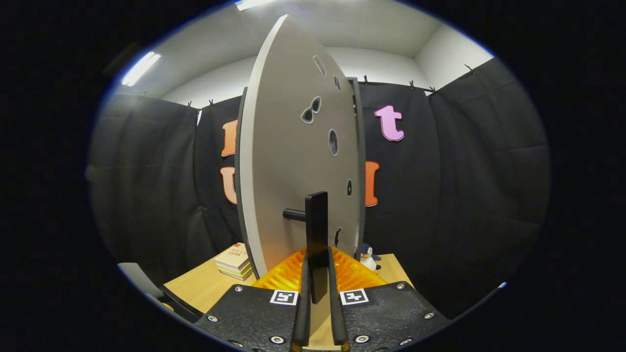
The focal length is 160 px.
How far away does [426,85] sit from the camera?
76.2cm

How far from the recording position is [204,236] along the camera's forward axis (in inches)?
34.20

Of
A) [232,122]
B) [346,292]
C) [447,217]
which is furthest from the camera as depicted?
[232,122]

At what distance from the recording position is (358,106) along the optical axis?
39.0cm

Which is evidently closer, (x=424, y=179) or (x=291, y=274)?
(x=291, y=274)

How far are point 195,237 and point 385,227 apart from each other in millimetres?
1279

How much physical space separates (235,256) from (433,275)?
1269 mm

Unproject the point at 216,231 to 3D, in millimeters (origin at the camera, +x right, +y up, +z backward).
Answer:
(-704, -389, -911)

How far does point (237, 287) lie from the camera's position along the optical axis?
0.06 m

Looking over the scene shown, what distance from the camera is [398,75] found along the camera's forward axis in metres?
0.81

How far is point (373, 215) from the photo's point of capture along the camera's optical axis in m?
0.90

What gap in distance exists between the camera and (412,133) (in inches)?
32.25

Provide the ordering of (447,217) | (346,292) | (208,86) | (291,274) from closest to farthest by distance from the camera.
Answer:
(346,292), (291,274), (447,217), (208,86)

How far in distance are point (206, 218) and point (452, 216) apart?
1629 millimetres

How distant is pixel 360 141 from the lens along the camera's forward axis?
386 mm

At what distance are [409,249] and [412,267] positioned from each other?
0.658 feet

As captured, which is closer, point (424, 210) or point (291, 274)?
point (291, 274)

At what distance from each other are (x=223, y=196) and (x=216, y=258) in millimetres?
462

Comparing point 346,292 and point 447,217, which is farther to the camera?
point 447,217

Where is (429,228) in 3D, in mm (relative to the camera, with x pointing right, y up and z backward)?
(713, -337, -800)

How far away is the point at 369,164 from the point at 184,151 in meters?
1.27

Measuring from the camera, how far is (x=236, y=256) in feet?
2.08

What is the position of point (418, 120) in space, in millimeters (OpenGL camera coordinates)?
(645, 457, -799)
